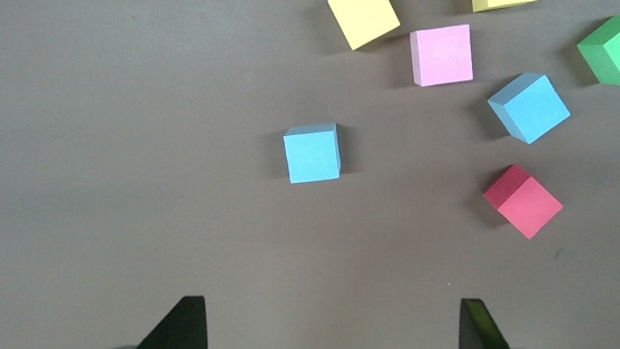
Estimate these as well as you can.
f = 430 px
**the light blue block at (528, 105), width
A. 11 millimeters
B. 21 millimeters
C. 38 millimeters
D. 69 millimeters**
D

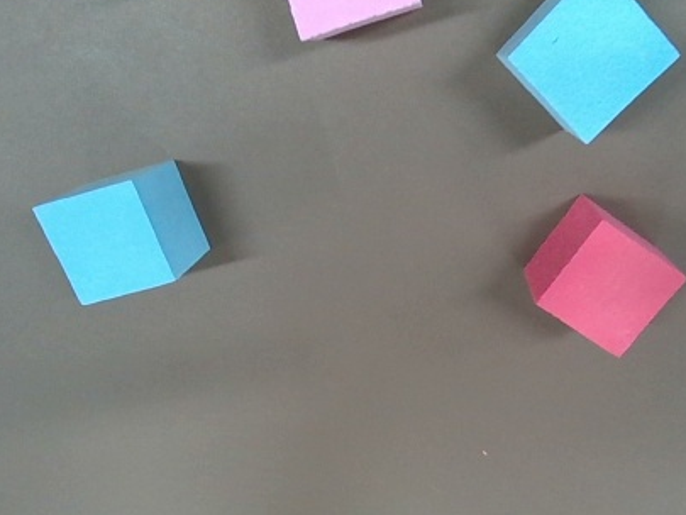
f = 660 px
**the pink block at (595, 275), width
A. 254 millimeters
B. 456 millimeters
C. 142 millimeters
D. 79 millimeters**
D

